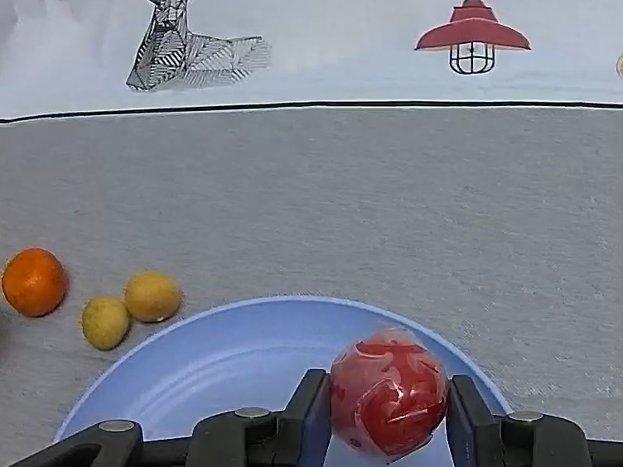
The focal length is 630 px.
**Question:** The red fruit near (388, 388) doesn't move. Which way, right or left, does the blue plate near (251, 351) need to travel in the image to reach it?
**Answer:** right

**Question:** Relative to the orange near (34, 283), is the red fruit near (388, 388) on the left or the right in the image?
**Answer:** right

**Question:** Does sliding the blue plate near (251, 351) across to the red fruit near (388, 388) bring it closer to the camera or take it farther from the camera?
**Answer:** closer

**Question:** The orange near (34, 283) is the goal; which way does the red fruit near (388, 388) move relative to the camera: farther or closer?
**Answer:** farther

